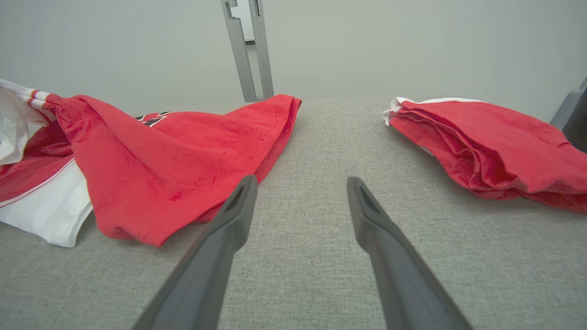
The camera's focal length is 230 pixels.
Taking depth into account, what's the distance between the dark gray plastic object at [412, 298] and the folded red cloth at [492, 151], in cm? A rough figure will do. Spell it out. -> sixteen centimetres
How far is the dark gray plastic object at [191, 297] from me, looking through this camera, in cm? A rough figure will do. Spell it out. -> six centimetres
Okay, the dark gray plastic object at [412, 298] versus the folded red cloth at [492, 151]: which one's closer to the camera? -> the dark gray plastic object
